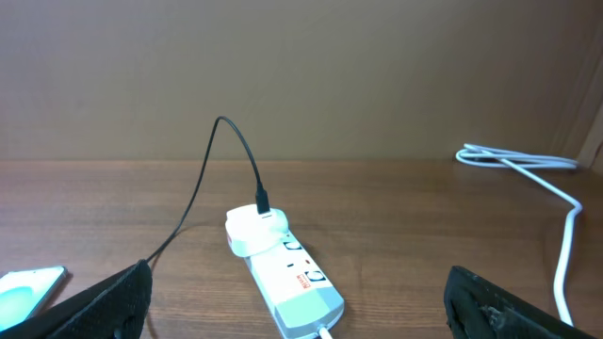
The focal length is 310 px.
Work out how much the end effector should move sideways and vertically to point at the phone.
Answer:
0.294 m left, 0.182 m down
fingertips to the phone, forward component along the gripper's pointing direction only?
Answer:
Around 0.172 m
